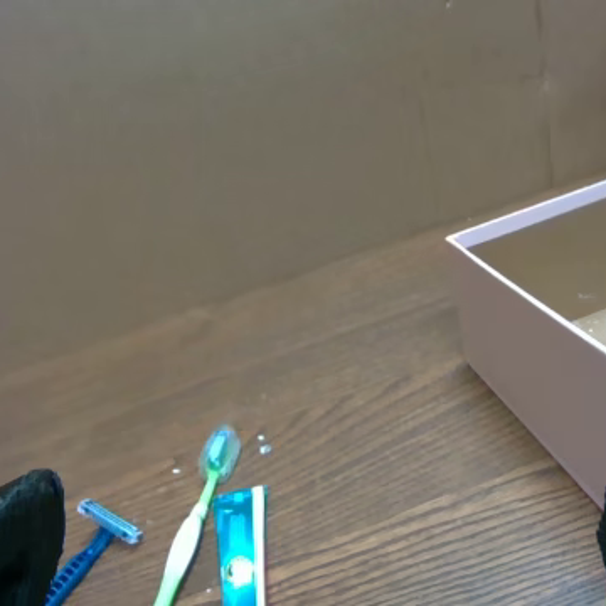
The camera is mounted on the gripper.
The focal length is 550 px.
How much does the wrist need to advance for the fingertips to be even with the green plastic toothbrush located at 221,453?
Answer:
about 8.7 inches
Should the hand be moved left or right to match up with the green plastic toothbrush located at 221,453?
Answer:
left
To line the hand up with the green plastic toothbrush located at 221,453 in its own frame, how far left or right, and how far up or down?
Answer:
left: 3.1 inches; down: 7.3 inches
